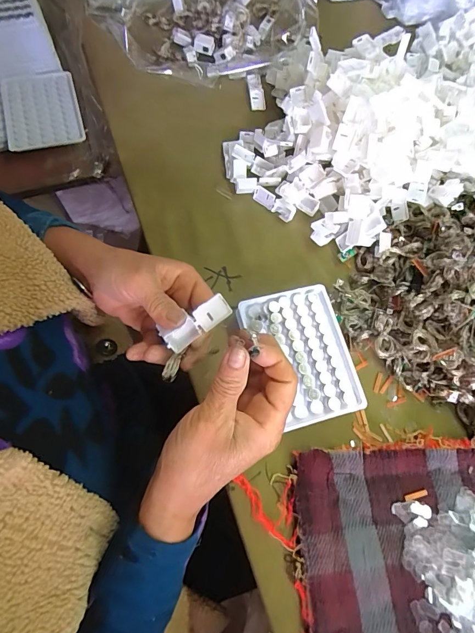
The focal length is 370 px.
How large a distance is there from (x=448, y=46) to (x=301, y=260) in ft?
1.34

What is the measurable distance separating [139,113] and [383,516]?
53.2 centimetres

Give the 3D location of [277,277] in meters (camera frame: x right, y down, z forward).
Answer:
(0.046, -0.045, 0.413)

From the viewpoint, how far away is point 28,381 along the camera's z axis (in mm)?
285

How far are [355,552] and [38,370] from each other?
0.30m

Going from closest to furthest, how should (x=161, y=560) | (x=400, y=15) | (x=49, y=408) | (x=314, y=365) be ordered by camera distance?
(x=161, y=560), (x=49, y=408), (x=314, y=365), (x=400, y=15)

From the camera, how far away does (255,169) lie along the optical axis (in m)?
0.44

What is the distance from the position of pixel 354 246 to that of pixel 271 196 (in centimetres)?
11.4

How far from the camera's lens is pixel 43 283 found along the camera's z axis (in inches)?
11.90

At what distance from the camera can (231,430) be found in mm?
250

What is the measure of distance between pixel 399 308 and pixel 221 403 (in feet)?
0.76

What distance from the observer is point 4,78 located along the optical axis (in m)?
0.50

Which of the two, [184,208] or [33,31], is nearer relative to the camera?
[184,208]

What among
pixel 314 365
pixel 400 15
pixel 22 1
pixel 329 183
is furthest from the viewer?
pixel 400 15

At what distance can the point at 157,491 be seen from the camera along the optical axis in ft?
0.82

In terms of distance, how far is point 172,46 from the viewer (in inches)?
19.67

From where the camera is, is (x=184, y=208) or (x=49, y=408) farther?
(x=184, y=208)

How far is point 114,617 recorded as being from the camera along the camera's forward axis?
0.25 m

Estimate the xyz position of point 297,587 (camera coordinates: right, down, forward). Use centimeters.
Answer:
(5.1, 22.8, 32.0)

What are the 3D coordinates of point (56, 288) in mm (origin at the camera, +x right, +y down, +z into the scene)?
(-148, -24, 306)

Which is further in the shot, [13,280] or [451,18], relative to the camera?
[451,18]

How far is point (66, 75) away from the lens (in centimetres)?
51.5

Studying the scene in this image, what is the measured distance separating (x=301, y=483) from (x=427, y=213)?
1.073 ft
